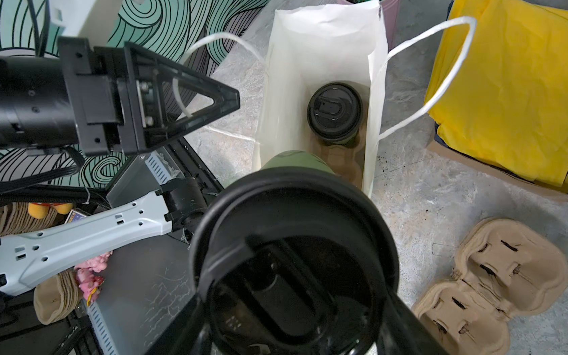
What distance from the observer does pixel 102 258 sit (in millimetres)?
629

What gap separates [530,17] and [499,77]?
8.5 centimetres

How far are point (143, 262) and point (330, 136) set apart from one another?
56.8cm

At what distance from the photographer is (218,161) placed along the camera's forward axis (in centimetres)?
57.1

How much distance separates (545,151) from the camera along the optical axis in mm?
324

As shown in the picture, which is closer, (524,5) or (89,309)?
(524,5)

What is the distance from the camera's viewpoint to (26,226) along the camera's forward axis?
0.642m

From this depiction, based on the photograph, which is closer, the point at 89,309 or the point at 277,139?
the point at 277,139

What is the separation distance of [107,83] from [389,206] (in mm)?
433

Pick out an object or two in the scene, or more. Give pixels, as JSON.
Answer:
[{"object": "takeout coffee", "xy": [293, 264]}]

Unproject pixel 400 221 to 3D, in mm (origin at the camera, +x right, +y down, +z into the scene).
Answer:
(217, 76, 418)

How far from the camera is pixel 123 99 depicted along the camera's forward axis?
149mm

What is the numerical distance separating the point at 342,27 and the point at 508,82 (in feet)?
0.955

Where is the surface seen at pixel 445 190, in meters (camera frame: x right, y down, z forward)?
(0.290, 0.022, 0.398)

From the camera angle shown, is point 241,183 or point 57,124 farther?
point 57,124

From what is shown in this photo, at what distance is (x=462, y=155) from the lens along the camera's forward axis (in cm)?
35.4

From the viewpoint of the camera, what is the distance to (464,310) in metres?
0.351

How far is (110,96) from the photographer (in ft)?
0.483
